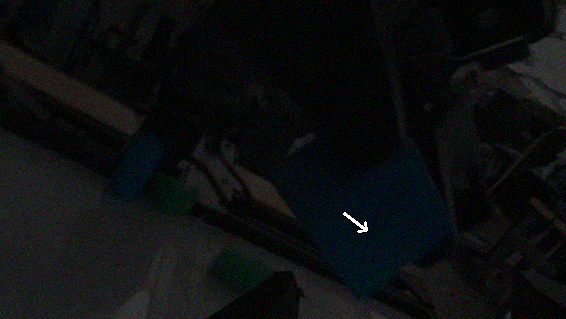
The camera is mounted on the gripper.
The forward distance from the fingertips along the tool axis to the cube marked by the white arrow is 0.020 m.
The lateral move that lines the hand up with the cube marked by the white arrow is 0.007 m to the left.
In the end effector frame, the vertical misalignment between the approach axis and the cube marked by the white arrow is 0.009 m up.
